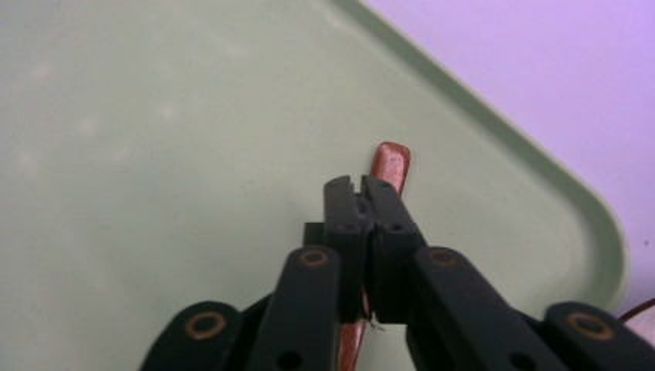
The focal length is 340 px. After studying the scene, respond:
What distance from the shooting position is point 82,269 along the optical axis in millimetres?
156

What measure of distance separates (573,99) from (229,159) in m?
0.174

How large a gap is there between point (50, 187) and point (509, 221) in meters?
0.222

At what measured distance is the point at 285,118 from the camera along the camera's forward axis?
168 millimetres

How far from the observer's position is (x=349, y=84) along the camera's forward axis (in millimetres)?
171

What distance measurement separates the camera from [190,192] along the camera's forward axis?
162 millimetres

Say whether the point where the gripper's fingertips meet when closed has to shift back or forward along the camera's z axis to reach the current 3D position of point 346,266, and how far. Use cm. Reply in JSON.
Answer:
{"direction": "back", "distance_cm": 3.9}

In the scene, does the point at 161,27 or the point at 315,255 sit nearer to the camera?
the point at 315,255

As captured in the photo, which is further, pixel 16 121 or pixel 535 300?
pixel 16 121

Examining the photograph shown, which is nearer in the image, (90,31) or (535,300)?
(535,300)

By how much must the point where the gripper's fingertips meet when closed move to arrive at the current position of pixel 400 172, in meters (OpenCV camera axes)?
(0.025, -0.012, 0.044)

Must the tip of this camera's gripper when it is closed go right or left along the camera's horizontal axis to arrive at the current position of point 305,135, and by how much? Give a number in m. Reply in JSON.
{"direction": "left", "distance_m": 0.020}

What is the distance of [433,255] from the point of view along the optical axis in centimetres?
7.0

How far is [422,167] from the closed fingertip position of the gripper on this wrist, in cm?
6.1

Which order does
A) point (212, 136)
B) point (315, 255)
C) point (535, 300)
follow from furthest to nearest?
point (212, 136)
point (535, 300)
point (315, 255)

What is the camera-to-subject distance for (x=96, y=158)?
0.169 metres

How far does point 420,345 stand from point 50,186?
18.9 centimetres

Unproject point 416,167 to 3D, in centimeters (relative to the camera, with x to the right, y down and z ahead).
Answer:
(4.2, -0.8, 15.9)

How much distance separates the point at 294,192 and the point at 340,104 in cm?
5.0

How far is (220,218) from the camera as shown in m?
0.158

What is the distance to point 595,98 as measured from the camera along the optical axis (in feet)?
0.546

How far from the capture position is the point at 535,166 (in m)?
0.153

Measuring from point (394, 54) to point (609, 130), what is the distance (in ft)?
0.363

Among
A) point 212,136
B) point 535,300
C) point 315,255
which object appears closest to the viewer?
point 315,255

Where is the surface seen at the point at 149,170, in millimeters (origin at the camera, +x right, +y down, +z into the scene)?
(-88, -7, 166)

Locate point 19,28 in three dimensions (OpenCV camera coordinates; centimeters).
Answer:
(-17.5, -8.9, 19.0)

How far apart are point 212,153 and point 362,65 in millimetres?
88
